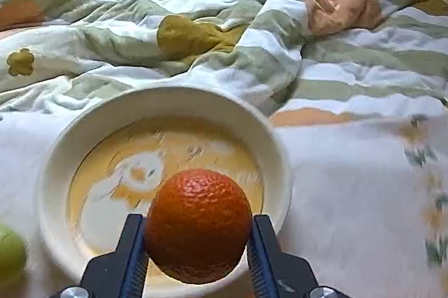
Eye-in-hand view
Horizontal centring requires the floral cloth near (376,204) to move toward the left.
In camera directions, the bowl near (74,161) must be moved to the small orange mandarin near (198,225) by 10.8cm right, 0.1cm down and 21.3cm back.
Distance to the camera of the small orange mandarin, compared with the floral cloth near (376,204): closer.
